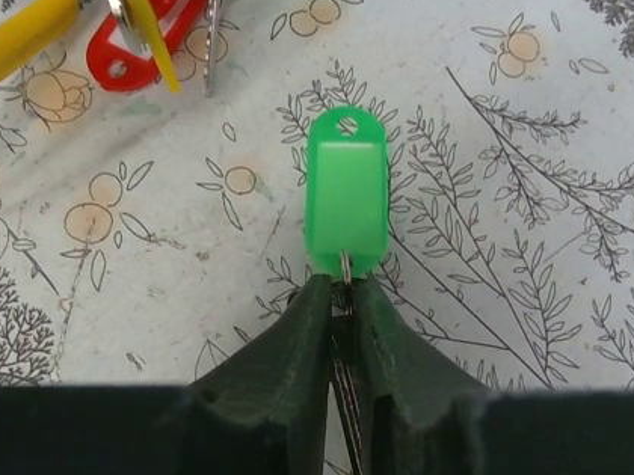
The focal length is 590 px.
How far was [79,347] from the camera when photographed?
0.154 m

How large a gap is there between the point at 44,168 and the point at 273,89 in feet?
0.218

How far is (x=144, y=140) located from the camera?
165 mm

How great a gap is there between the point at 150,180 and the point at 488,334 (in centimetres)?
10.0

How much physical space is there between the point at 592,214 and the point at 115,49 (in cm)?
14.3

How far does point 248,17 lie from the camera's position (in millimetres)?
174

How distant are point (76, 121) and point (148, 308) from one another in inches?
2.24

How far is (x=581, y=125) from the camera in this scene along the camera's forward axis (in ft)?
0.552

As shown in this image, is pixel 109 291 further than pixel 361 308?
Yes

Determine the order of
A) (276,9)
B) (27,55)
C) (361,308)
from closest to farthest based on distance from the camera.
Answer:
(361,308)
(27,55)
(276,9)

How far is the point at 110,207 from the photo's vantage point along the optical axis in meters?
0.161

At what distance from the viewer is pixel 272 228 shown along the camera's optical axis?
16.1 cm

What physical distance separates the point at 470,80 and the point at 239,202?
0.076 metres

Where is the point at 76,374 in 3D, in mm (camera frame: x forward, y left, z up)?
(152, 61, -35)

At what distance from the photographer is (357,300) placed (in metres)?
0.131

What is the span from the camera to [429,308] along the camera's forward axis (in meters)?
0.157

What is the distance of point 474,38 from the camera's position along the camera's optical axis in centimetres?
17.4

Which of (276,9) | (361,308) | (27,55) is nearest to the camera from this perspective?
(361,308)

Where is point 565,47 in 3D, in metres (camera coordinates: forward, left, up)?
(0.174, -0.075, 0.058)

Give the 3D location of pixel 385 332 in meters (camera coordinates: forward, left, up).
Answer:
(0.105, -0.012, -0.017)

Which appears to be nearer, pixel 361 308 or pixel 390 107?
pixel 361 308

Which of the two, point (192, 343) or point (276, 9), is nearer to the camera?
point (192, 343)

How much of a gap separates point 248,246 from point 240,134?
0.105 feet
